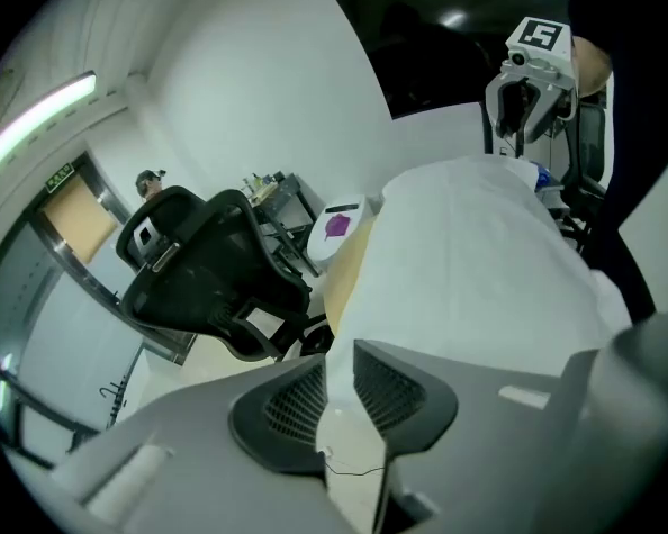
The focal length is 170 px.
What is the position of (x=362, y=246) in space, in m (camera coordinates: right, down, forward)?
(0.093, -0.066, 0.542)

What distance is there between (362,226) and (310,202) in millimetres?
1042

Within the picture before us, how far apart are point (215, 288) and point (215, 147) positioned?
1569mm

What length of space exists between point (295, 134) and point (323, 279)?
1225mm

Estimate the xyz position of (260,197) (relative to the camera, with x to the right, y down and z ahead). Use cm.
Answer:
(-54.7, -51.4, 114.4)

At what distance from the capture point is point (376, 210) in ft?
4.50

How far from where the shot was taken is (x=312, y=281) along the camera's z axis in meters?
1.61

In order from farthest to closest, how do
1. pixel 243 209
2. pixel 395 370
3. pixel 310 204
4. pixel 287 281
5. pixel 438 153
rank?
pixel 310 204 > pixel 438 153 > pixel 287 281 > pixel 243 209 > pixel 395 370

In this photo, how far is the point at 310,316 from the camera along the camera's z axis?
134.9 cm

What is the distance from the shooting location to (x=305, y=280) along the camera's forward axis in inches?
64.46

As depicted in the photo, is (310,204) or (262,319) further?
(310,204)

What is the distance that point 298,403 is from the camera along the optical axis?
7.5cm

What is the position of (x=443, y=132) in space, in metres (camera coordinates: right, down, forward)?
(0.682, -0.840, 0.765)

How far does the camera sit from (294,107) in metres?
0.88

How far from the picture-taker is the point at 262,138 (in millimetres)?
1100

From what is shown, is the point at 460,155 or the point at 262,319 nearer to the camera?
the point at 262,319

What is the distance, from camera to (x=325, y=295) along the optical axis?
47.7 cm

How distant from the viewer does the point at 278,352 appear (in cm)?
71.3

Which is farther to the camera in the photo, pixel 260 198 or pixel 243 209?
pixel 260 198

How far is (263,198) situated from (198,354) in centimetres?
196.2

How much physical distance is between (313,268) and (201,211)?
121.1cm

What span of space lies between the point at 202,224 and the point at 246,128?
126.5 centimetres

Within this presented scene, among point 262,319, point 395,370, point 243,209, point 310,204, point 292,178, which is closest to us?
point 395,370
